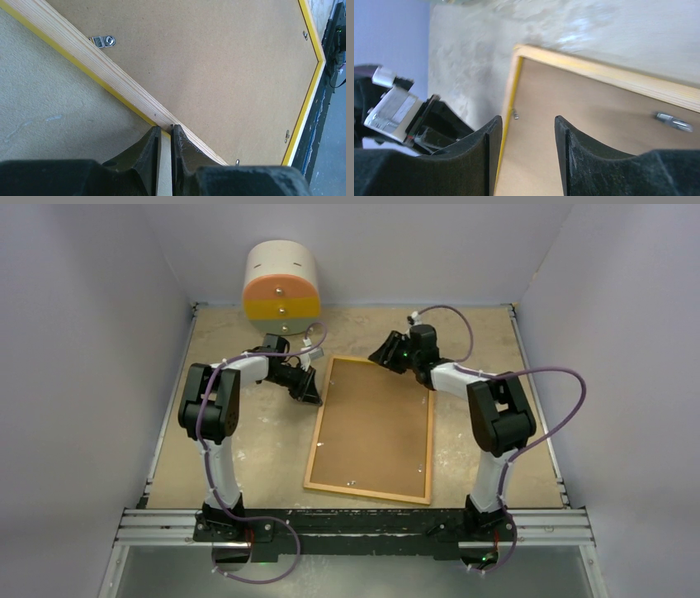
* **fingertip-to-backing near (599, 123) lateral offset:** 7.3cm to the right
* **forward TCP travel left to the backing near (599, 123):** 1.6cm
